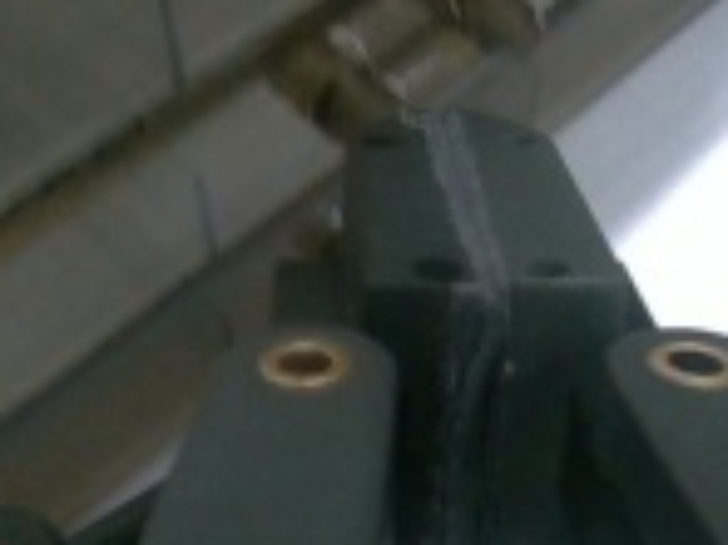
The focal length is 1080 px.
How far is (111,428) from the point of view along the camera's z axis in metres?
0.15

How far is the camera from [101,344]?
0.454 feet

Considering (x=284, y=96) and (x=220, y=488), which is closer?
(x=220, y=488)

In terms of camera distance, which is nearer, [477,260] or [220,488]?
[220,488]

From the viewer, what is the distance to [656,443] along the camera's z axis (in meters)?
0.07

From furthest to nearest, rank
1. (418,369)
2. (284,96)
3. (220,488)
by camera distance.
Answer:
(284,96)
(418,369)
(220,488)

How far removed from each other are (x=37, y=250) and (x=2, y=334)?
0.01 metres

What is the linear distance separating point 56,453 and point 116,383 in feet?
0.04

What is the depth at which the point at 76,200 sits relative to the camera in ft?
0.39

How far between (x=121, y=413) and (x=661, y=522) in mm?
98

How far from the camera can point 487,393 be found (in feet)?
0.30

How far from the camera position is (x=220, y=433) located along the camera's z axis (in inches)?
2.89

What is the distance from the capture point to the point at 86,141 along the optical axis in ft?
0.37

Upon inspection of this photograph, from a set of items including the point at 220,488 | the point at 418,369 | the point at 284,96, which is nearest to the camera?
the point at 220,488

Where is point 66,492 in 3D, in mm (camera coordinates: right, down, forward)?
(-43, 32, 155)

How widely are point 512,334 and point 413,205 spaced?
0.71 inches

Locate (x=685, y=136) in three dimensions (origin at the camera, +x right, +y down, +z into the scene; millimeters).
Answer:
(62, -26, 209)

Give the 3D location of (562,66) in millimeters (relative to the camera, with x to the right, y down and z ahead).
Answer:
(35, -36, 190)

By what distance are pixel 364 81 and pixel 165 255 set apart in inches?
1.34

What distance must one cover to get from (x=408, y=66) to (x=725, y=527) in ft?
0.32

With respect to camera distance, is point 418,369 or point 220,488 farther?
point 418,369

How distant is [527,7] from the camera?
0.15 metres

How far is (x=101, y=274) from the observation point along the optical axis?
0.13 m
